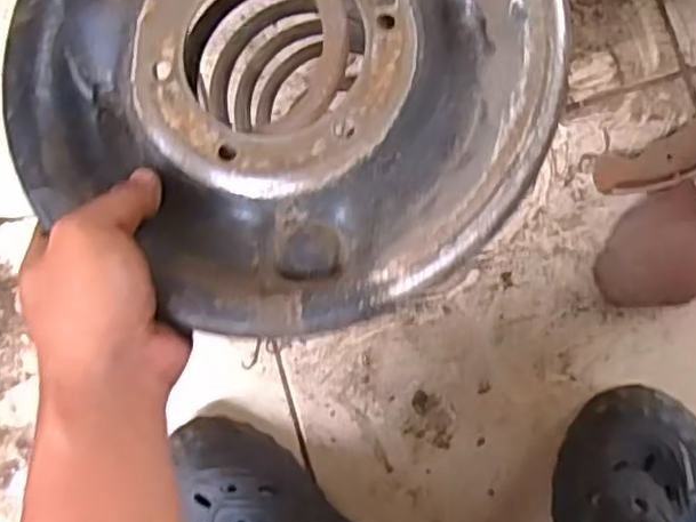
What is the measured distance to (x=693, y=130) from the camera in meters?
0.597

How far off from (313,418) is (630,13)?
0.441 metres

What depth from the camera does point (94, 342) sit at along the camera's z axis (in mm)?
301

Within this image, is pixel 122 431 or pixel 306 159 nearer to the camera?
pixel 122 431

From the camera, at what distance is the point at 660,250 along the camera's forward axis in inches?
22.79

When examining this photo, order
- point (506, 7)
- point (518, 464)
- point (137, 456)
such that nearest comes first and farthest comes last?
point (137, 456)
point (506, 7)
point (518, 464)

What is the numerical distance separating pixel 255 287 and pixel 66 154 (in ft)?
0.386

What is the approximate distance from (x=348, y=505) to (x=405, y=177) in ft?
1.319

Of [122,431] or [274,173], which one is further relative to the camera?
[274,173]

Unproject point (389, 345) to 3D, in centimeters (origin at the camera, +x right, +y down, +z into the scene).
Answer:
(3.5, 7.0, 64.6)

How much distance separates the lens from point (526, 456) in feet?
2.074

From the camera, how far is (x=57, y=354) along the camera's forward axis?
0.299 meters

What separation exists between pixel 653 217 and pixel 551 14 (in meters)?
0.304

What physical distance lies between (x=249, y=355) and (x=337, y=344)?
7.8cm

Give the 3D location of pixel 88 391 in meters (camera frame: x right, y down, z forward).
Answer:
(-0.102, 0.050, 0.295)

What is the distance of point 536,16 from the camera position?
0.320m

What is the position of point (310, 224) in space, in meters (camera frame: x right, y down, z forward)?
(-0.018, -0.018, 0.346)

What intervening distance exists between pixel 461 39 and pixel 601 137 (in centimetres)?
30.7

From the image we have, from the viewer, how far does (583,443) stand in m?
0.590

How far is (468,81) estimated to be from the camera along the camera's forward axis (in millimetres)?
350

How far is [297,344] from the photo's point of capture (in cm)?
66.1

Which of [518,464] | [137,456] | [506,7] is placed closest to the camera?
[137,456]

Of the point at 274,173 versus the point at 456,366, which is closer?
the point at 274,173
